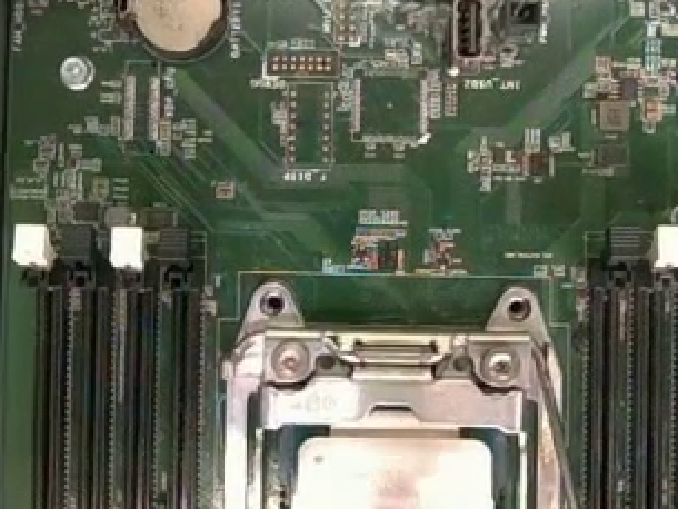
1. Tell me how far into the scene the spot at 587,310 sits, measured from the camera. In cm, please.
20.0 centimetres
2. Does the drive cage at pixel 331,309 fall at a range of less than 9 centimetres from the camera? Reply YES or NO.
I can't tell, because I don't see any drive cage.
3. At which pixel can you see the cpu cover, and how far away, in cm?
390,365, 19.6 centimetres
4. Camera distance of the slanted rod (cm)?
19.9 centimetres
